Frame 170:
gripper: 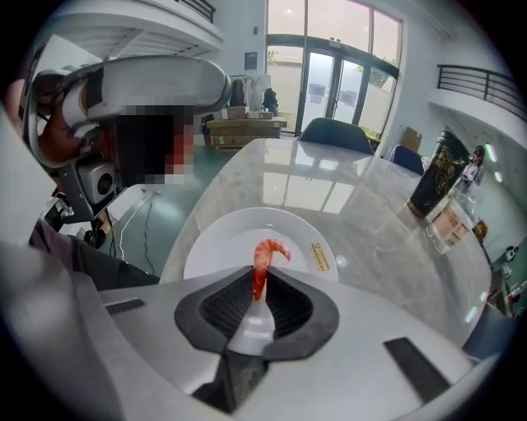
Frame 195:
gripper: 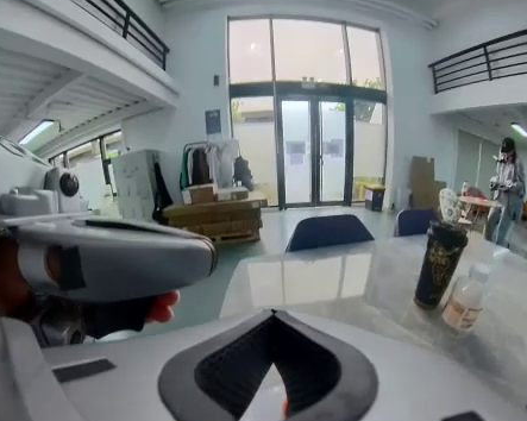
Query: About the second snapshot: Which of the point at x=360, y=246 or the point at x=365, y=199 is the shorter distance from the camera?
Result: The point at x=360, y=246.
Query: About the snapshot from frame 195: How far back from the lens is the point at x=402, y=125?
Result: 3.22 meters.
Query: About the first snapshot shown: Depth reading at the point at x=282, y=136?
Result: 3.18 meters.
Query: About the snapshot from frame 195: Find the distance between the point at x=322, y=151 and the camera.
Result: 3.77 meters.
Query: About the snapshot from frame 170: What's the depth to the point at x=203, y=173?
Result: 2.00 meters.
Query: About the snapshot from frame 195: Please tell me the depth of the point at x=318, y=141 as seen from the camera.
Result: 3.70 meters.
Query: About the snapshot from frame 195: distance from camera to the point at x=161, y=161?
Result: 3.46 meters.
